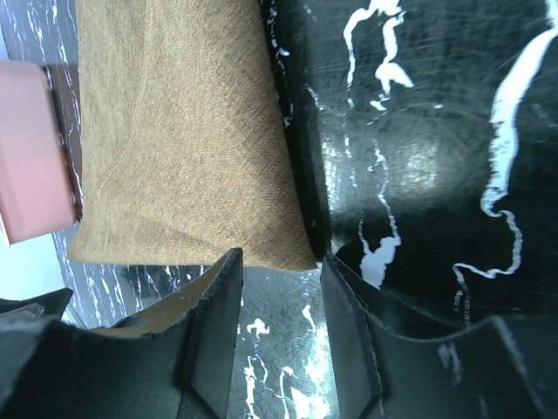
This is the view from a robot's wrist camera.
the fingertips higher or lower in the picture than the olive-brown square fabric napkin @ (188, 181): lower
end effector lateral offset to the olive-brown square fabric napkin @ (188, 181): left by 5.2 cm
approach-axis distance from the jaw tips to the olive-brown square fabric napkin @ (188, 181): 5.9 cm
